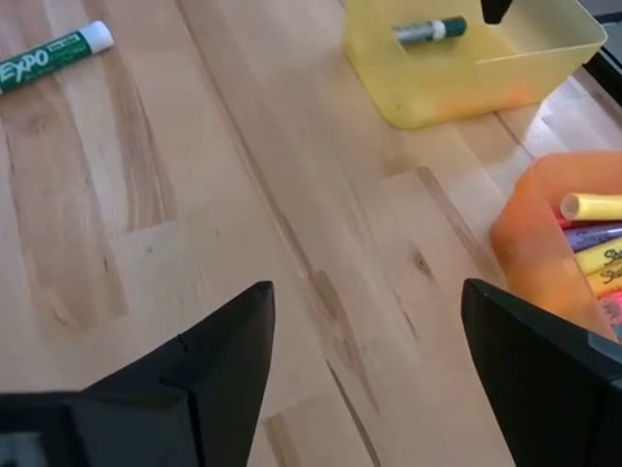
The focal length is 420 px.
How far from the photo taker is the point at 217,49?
0.342 meters

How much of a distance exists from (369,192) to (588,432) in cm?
23.6

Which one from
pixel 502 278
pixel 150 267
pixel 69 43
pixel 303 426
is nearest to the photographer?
pixel 303 426

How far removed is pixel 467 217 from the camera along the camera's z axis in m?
0.293

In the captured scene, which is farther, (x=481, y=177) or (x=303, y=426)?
(x=481, y=177)

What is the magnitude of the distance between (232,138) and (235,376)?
0.800 ft

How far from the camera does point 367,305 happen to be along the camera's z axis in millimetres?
252

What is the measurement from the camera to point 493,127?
1.116 feet

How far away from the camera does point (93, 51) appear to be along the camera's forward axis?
31.5 centimetres

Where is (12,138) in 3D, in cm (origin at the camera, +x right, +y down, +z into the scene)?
(-19.0, -6.1, 27.8)

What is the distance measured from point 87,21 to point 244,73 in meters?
0.131

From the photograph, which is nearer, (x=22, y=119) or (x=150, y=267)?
(x=150, y=267)

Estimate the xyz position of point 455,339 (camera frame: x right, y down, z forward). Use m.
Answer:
(0.087, 0.064, 0.248)

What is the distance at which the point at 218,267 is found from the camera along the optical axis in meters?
0.252

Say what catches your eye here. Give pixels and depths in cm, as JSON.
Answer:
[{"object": "wooden counter", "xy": [249, 260], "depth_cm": 25.7}, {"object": "loose green capped marker", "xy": [14, 64], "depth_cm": 28.5}]

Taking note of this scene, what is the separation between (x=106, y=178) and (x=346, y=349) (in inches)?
7.18

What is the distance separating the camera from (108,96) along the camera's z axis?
0.999 ft

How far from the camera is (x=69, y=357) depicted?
0.219 m
